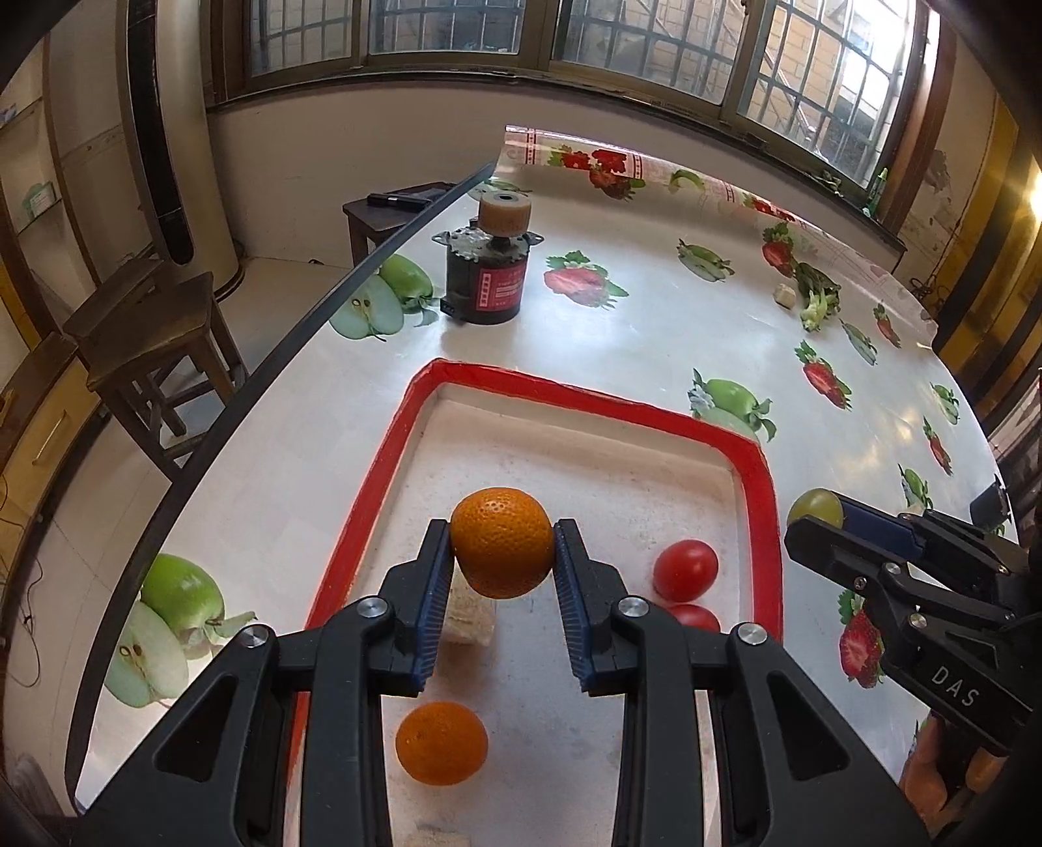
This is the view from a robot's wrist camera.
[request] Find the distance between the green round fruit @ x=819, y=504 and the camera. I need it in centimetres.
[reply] approximately 12.0 cm
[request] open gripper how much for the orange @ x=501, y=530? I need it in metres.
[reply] approximately 0.028 m
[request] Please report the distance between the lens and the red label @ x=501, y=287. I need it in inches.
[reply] approximately 10.3 in
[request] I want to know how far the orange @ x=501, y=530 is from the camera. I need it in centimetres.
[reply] approximately 10.6 cm
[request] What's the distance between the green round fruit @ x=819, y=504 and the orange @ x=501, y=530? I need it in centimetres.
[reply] approximately 12.7 cm
